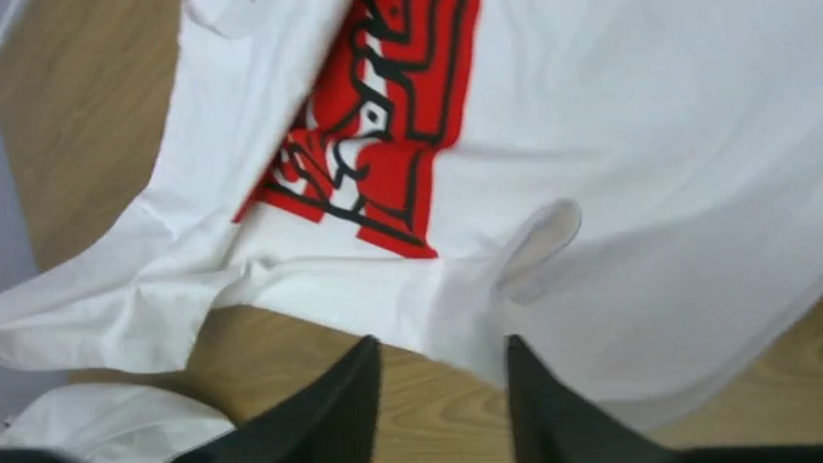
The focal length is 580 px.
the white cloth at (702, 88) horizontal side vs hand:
Right.
